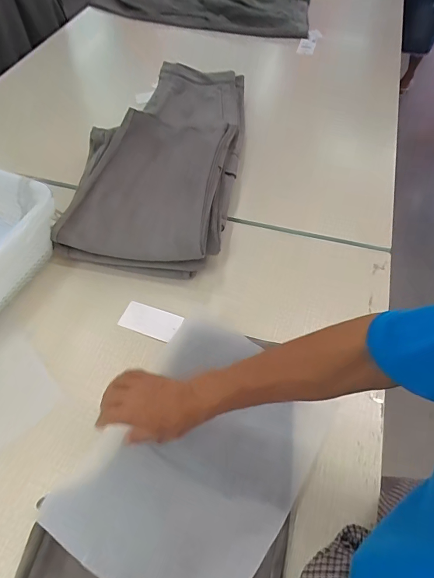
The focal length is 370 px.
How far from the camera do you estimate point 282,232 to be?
75.7 cm

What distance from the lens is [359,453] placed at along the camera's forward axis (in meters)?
0.529

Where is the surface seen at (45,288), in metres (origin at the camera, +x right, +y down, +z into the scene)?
(-0.321, -0.001, 0.692)

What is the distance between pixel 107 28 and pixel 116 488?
142.6 cm

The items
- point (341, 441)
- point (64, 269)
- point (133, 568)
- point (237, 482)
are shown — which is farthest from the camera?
point (64, 269)

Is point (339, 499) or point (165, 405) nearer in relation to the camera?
point (165, 405)

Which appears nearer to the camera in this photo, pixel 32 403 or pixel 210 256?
pixel 32 403

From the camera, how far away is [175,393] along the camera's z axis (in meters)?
0.456

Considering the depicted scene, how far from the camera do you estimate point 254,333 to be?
649 millimetres

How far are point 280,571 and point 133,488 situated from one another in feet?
0.667

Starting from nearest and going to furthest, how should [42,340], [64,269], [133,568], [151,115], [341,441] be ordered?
1. [133,568]
2. [341,441]
3. [42,340]
4. [64,269]
5. [151,115]

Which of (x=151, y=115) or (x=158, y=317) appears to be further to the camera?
(x=151, y=115)

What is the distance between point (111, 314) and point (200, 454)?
0.294 metres

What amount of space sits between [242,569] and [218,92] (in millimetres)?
914

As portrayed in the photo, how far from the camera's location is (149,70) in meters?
1.397

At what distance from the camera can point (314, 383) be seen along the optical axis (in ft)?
1.271

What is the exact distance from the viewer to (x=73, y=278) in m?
0.706

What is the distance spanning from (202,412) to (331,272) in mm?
470

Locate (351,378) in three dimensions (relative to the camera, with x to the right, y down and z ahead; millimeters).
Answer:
(138, 92, 379)

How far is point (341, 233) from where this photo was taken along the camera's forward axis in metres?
2.294

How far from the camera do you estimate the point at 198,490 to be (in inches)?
18.74

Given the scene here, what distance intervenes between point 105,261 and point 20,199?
18.1 cm

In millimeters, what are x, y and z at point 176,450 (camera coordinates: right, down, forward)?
(-55, 220, 503)
